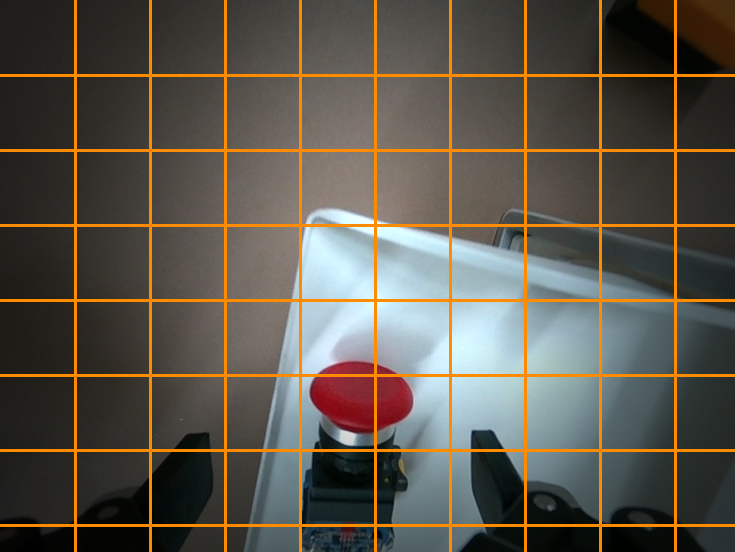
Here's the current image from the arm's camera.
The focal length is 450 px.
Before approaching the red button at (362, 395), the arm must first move 0.3 inches right and 0.6 inches up.
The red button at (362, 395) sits 6.5 inches from the camera.
